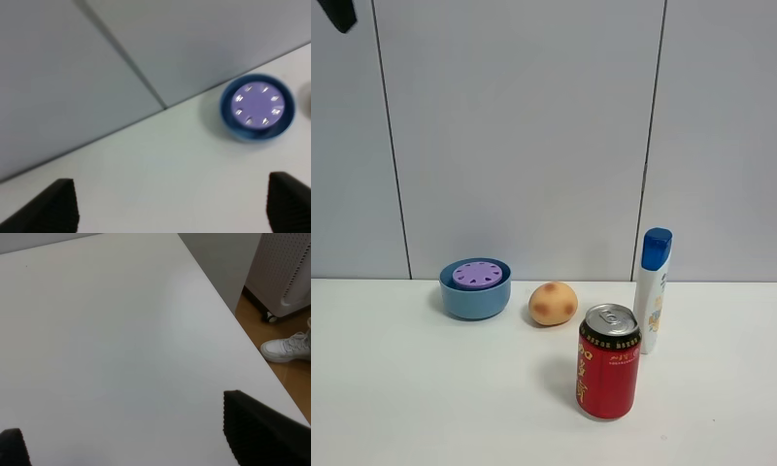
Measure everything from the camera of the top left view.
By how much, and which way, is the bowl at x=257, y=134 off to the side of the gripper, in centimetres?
My estimate is 16.9 cm to the right.
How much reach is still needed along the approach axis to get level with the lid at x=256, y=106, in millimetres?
279 mm ahead.
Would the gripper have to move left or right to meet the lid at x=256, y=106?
Right.
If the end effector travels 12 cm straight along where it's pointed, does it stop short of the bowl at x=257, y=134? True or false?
True
